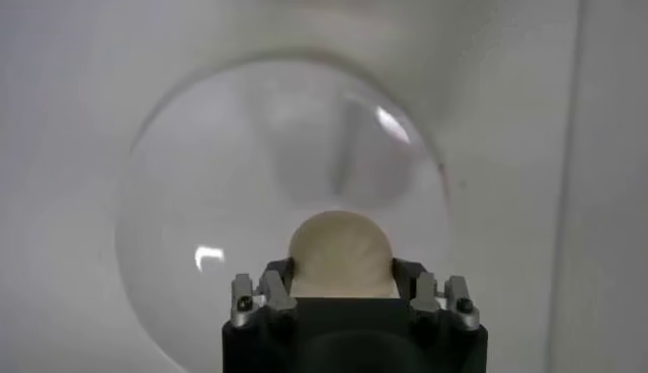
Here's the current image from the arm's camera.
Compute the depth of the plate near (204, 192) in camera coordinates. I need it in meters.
That's 0.320 m.
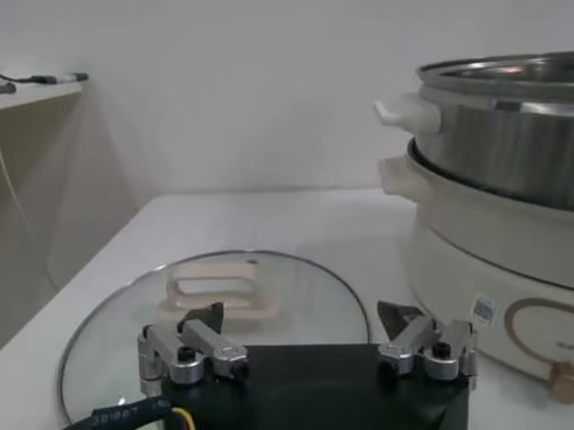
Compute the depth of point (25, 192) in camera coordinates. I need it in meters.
That's 0.733 m.
